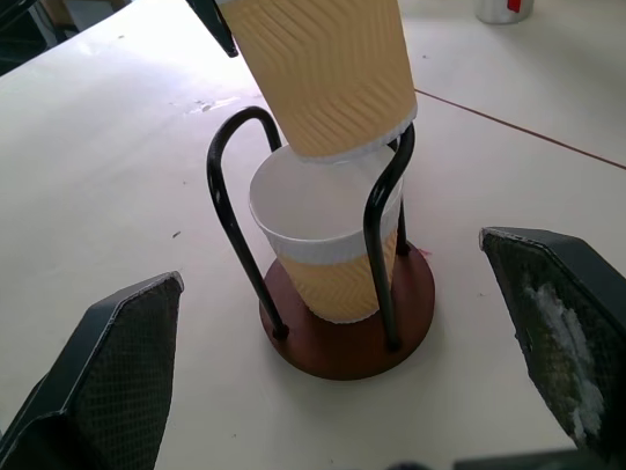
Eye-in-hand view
distance from camera to the surface at [384, 80]? Round it. Don't use digits. -> sixteen centimetres
Can you tell me whether the surface at [151, 155] or the surface at [139, 83] is closer to the camera? -> the surface at [151, 155]
Along the viewing direction, how far away is the surface at [528, 273]? Round it. Don't use digits. -> eight centimetres
